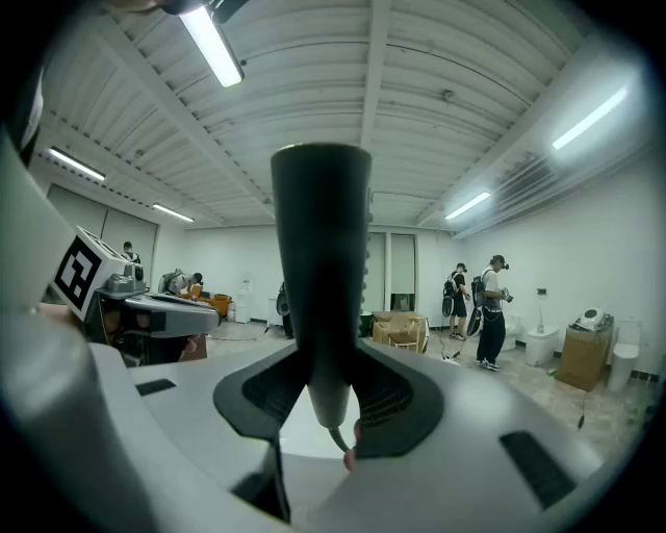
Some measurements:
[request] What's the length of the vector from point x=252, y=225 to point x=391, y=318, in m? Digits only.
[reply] 4.353
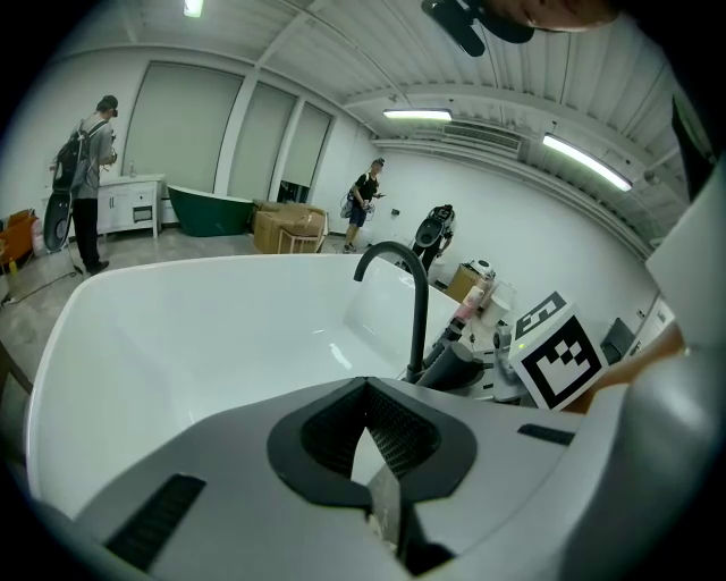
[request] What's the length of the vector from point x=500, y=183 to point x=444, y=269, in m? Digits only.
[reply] 1.994
